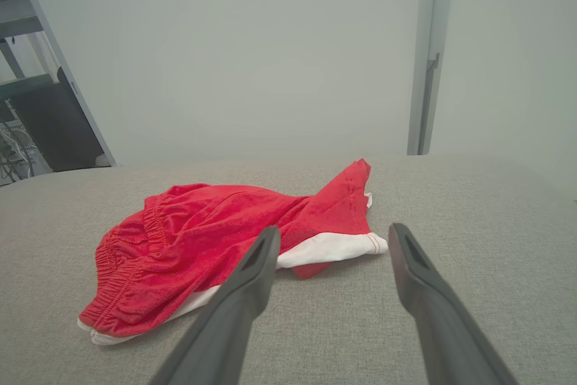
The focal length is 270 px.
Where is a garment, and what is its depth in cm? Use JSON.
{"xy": [175, 248], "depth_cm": 23.5}
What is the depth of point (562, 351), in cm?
19.1
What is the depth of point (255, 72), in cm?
71.5
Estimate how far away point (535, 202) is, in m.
0.347
